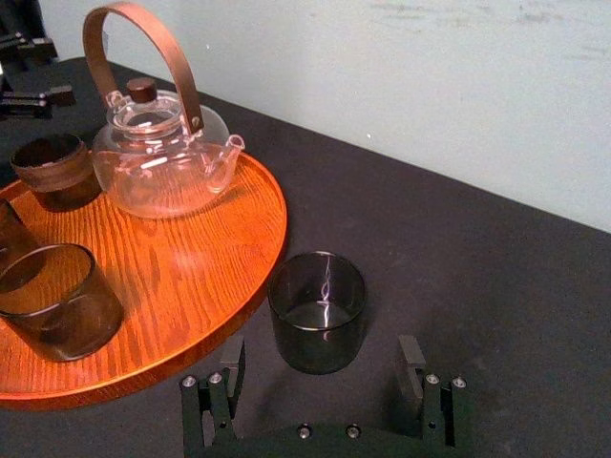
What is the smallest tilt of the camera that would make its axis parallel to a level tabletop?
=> Approx. 42 deg
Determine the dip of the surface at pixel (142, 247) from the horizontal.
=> Approx. 0 deg
